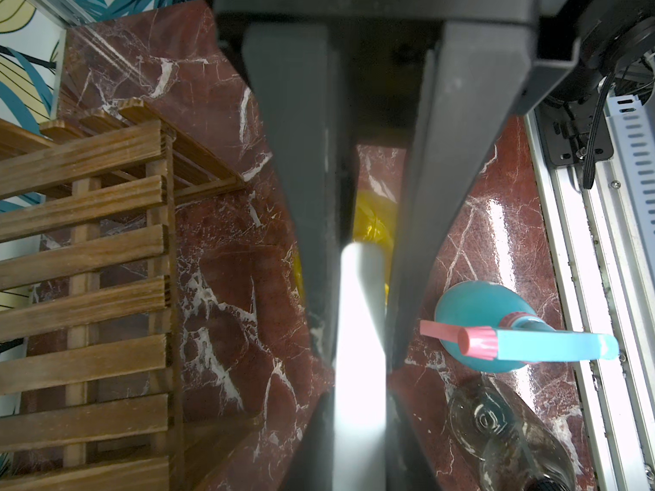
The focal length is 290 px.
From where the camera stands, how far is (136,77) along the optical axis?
1.637 ft

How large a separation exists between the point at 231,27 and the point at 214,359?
388 mm

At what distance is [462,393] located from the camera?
0.304m

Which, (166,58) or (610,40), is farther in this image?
(166,58)

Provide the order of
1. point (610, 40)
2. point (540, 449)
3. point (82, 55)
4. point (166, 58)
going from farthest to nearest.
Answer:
point (82, 55)
point (166, 58)
point (610, 40)
point (540, 449)

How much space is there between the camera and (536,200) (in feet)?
1.063

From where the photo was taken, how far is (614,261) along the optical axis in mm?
293

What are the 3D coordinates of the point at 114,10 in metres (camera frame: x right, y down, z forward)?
(-0.398, -0.417, 0.584)

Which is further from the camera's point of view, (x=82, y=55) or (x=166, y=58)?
(x=82, y=55)

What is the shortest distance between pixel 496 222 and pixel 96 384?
421 mm

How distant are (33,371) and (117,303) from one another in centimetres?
8.1

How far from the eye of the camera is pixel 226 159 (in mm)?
434

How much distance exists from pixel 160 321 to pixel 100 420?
0.077 m

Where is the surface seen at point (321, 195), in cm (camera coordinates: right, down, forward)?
(-0.1, -1.1, 6.9)

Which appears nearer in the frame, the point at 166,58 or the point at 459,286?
the point at 459,286

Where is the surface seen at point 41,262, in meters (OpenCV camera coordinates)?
(-0.238, 0.013, 0.270)

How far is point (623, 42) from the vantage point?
0.217 meters

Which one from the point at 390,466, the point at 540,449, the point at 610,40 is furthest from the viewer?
the point at 610,40

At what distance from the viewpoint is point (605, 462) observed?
0.271 m

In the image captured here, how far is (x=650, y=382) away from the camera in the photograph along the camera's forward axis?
0.267m

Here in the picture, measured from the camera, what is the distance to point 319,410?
0.081 m

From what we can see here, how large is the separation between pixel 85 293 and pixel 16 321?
6.3 centimetres

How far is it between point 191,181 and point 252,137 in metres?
0.102
